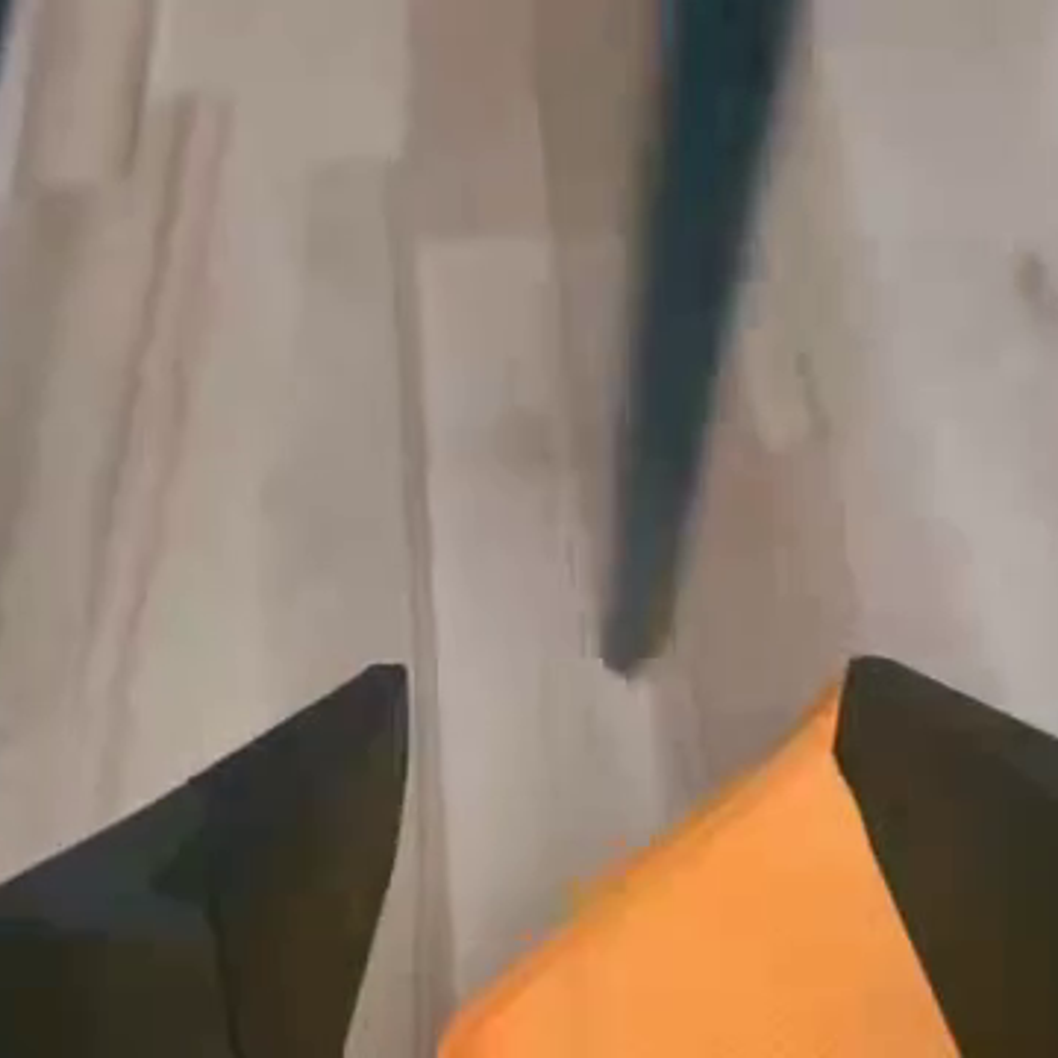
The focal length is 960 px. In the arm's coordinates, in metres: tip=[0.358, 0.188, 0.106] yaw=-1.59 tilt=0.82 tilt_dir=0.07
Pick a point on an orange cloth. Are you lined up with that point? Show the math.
Orange cloth: at (724, 927)
Spot straight below the gripper: (633, 841)
Offset right in the image ≈ 0.017 m
Offset up in the image ≈ -0.019 m
Image right, in the arm's axes = (cos(yaw), sin(yaw)) = (cos(-1.59), sin(-1.59)) = (-0.019, -1.000)
Image up, in the arm's axes = (-sin(yaw), cos(yaw)) = (1.000, -0.019)
Move = offset right * image right + offset up * image up = 0.017 * (-0.019, -1.000) + (-0.019) * (1.000, -0.019) = (-0.019, -0.017) m
Target = tip + move = (0.358, 0.188) + (-0.019, -0.017) = (0.339, 0.171) m
Length of the move = sqrt((-0.019)^2 + (-0.017)^2) = 0.025 m
Lined up (within 0.02 m)? 0.025 >= 0.02, so no
